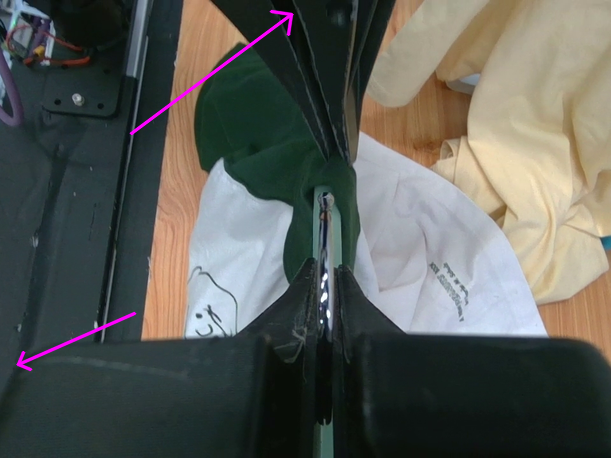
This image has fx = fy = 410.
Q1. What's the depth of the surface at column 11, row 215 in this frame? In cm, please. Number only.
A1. 39.6

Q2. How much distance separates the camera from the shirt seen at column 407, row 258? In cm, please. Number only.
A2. 41.5

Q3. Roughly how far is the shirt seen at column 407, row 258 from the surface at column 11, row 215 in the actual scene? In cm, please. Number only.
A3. 38.0

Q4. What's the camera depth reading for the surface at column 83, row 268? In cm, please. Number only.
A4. 39.6

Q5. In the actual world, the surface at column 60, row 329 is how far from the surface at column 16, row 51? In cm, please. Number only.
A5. 28.6

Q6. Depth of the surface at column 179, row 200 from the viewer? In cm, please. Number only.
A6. 42.2

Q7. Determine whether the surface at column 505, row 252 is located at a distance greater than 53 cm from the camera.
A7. No

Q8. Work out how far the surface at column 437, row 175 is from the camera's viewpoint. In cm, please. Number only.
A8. 42.8

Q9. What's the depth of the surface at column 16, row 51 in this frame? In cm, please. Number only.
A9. 43.2

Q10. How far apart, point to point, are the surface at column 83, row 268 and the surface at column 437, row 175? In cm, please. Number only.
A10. 36.3

